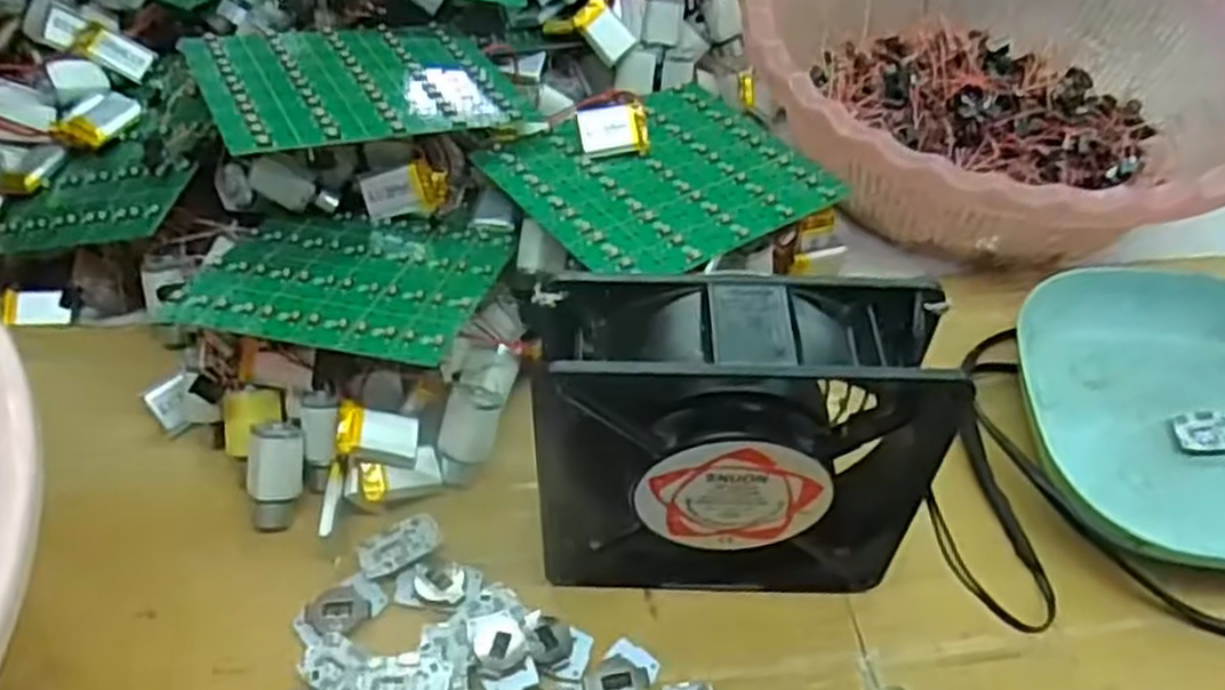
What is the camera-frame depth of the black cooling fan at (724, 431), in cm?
28.6
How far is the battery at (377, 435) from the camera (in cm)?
33.1
